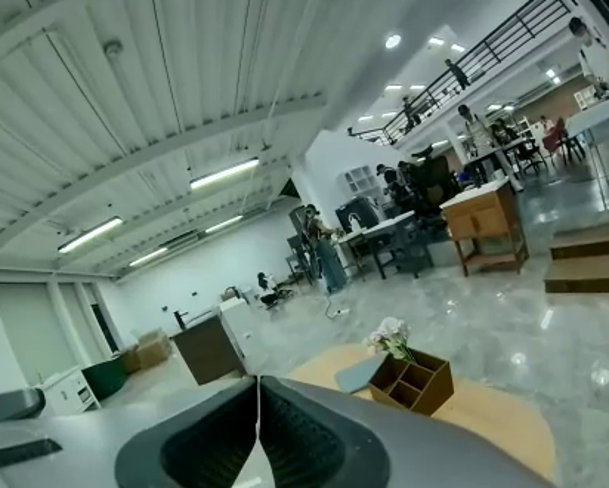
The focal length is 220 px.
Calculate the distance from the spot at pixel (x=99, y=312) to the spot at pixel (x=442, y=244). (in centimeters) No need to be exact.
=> ~687 cm
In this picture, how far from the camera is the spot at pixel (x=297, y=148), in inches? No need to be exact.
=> ~168 in
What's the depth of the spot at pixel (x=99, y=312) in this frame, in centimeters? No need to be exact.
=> ~377 cm
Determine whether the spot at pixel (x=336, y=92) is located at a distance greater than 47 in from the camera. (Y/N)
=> Y
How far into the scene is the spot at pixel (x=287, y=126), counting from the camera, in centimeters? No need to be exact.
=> ~357 cm
